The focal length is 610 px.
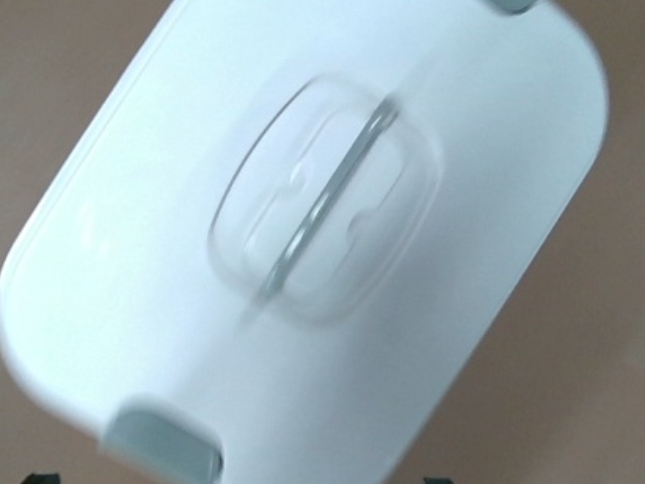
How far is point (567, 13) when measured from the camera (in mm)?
507

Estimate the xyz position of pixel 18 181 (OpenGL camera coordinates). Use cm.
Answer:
(-21.1, 4.2, -40.8)

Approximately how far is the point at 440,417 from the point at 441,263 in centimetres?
22.8

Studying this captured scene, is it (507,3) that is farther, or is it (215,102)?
(507,3)

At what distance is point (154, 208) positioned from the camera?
11.57 inches

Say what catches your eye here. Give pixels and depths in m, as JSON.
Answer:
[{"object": "white lid", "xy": [308, 208], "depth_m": 0.316}]

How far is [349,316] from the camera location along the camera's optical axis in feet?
1.07

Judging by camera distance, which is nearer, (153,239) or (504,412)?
(153,239)

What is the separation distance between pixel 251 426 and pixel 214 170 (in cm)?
13.4

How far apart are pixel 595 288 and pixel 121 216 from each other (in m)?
0.42

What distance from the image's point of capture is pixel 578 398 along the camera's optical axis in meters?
0.55

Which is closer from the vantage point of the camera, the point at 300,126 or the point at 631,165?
the point at 300,126

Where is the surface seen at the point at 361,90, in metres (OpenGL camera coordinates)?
(0.019, 0.077, -0.316)

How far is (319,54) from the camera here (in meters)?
0.31

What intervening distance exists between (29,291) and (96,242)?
3.9cm

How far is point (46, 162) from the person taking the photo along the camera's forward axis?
41.1 centimetres

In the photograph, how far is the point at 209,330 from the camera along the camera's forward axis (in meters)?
0.31

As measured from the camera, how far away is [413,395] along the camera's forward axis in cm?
33.8
